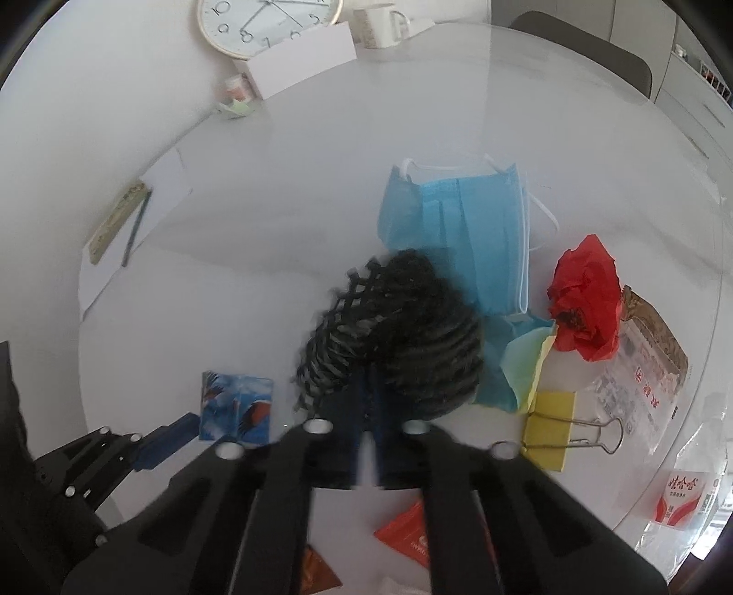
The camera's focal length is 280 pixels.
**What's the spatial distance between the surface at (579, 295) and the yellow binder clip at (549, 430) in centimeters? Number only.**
8.5

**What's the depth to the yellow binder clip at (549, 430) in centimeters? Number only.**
13.5

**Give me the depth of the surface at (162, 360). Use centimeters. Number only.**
21.3

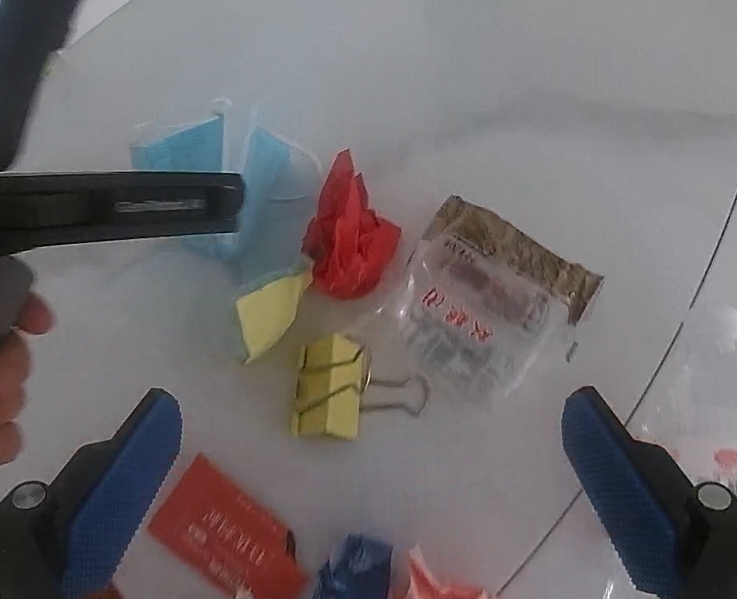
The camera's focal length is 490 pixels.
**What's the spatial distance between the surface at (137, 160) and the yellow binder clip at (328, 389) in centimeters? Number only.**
16.2

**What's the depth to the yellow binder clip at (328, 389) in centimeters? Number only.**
23.4

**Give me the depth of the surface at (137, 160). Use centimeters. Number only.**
24.3

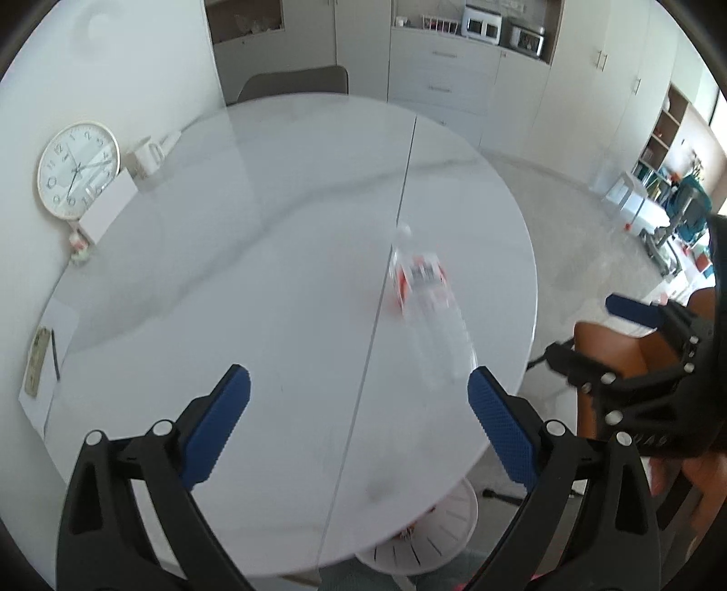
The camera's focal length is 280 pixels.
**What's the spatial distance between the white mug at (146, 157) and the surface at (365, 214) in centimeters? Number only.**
64.9

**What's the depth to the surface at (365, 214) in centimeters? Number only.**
44.3

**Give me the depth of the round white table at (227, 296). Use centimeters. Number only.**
36.1

